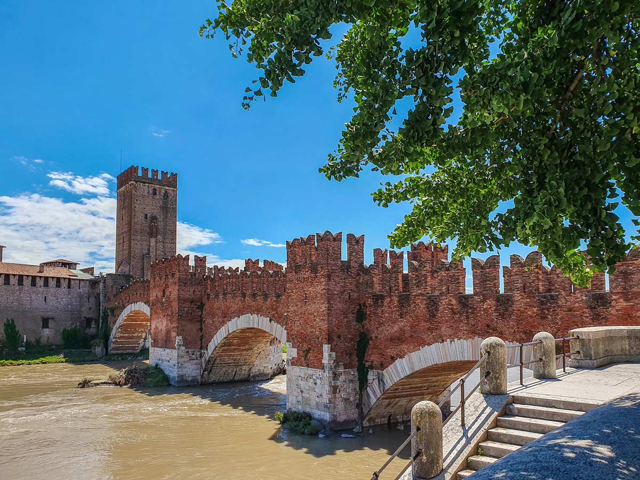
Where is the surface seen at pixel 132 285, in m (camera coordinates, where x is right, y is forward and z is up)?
(-13.19, 33.31, -3.16)

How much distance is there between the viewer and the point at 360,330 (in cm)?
1469

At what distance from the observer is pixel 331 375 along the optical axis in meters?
14.2

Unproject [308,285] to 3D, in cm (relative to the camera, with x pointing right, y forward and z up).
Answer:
(-39, 1532, -145)

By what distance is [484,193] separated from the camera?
22.0 ft

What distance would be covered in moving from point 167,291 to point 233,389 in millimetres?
6264

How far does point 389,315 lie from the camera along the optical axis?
13875mm

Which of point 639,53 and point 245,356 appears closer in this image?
point 639,53

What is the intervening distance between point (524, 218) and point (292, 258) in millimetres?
11811

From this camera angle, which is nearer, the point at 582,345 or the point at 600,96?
the point at 600,96

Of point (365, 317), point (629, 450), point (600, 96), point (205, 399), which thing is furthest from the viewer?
point (205, 399)

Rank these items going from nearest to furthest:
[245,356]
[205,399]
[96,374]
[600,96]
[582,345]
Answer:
[600,96] < [582,345] < [205,399] < [245,356] < [96,374]

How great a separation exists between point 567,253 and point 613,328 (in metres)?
4.29

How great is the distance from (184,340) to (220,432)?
8481 mm

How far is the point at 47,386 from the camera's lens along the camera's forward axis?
79.3 ft

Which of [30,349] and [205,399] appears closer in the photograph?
[205,399]

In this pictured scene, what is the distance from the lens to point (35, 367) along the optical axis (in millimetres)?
31781

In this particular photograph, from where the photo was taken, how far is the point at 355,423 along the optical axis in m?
14.4

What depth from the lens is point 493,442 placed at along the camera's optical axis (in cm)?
603

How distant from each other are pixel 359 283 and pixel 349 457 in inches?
199

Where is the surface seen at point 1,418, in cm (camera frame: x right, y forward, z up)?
(-1174, 1753, -659)

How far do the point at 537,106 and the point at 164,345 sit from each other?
2299cm

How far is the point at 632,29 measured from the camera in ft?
16.4
